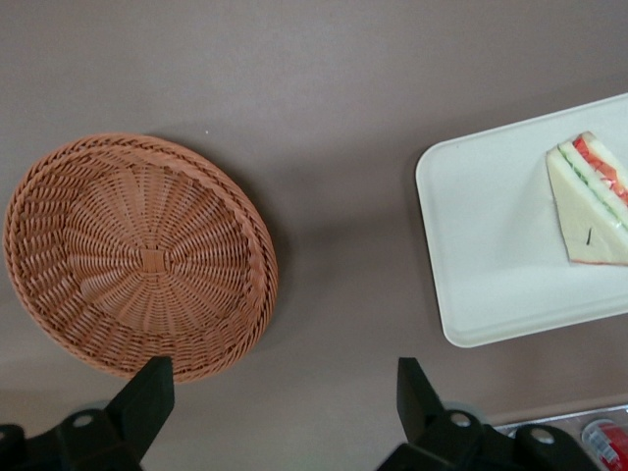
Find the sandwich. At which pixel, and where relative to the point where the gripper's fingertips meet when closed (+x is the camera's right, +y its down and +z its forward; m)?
[589, 201], offset (0.284, -0.091, 0.213)

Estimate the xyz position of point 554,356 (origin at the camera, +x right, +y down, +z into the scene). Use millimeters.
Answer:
(319, 155, 506)

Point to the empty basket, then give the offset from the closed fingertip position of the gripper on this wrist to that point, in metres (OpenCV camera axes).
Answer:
(138,255), offset (-0.197, -0.035, 0.283)

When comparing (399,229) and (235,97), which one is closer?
(235,97)

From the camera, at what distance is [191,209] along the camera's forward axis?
42.5 cm

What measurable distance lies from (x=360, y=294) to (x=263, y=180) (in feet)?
0.605

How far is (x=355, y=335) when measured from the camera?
0.497m

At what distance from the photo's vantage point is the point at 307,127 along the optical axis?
0.409 metres

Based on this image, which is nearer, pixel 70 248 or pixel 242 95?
pixel 242 95

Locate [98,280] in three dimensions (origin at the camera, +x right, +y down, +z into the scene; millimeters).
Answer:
(-263, 48, 457)

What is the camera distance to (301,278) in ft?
1.537

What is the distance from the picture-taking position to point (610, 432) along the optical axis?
52.7 centimetres

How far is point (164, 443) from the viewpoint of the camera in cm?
56.1

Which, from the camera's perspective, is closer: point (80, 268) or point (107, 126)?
point (107, 126)

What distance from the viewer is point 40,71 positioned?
0.390 meters

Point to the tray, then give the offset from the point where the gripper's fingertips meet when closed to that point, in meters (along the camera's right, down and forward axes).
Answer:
[491, 246], offset (0.220, -0.045, 0.290)

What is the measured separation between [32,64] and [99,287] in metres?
0.249

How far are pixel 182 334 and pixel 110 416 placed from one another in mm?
389

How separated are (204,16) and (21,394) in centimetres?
55.6

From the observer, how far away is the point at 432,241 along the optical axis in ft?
1.476
